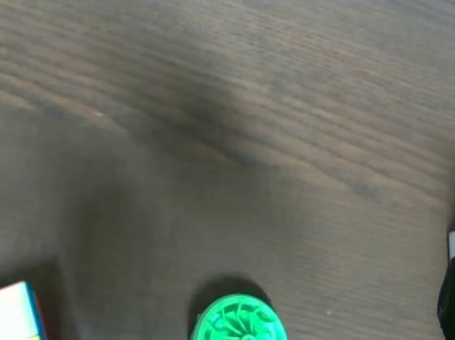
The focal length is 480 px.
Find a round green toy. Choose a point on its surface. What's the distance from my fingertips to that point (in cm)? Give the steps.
Where the fingertips would meet: at (201, 281), depth ~ 9.5 cm
Round green toy: at (239, 337), depth ~ 25.3 cm
Ahead = object depth - fingertip depth = 25.3 - 9.5 = 15.8 cm
Right of the fingertips ~ 1.8 cm
Down from the fingertips ~ 8.6 cm
Straight-line distance = sqrt(ahead**2 + right**2 + down**2) = sqrt(15.8**2 + 1.8**2 + 8.6**2) = 18.1 cm
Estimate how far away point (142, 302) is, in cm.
27.6
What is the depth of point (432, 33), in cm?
43.0
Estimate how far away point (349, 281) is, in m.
0.308
